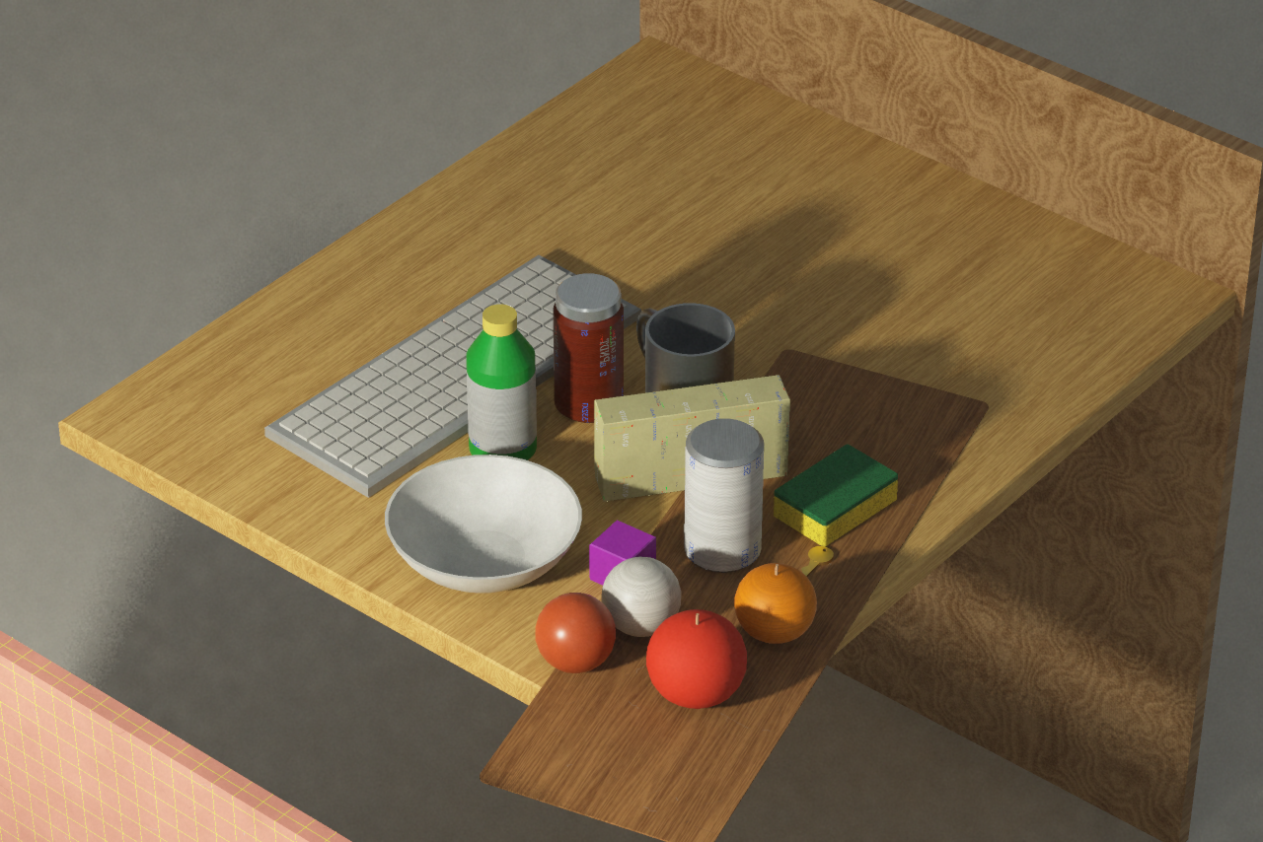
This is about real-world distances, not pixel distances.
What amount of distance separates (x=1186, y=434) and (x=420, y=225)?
77.1 centimetres

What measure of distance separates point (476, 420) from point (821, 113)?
649mm

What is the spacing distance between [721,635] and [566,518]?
9.49 inches

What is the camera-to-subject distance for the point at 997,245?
12.071 ft

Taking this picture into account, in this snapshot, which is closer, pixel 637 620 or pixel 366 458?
pixel 637 620

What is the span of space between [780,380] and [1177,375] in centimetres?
53.3

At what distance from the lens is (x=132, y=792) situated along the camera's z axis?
2.966 metres

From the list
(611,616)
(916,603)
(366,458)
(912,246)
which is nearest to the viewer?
(611,616)

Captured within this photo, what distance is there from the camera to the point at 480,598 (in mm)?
3268

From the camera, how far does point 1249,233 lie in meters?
3.574

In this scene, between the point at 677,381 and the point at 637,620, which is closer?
the point at 637,620

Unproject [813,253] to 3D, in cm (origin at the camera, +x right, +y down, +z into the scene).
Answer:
(17.3, -15.9, 366.7)

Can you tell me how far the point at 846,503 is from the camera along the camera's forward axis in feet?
10.892

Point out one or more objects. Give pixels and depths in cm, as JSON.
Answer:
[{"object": "bowl", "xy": [482, 522], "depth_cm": 334.1}, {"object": "ball", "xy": [575, 632], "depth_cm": 314.7}]

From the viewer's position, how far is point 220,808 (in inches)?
113.87

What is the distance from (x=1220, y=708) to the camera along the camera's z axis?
4.232m

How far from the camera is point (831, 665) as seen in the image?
4.282 meters

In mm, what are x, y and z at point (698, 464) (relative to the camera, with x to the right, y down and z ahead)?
(56, 37, 3227)
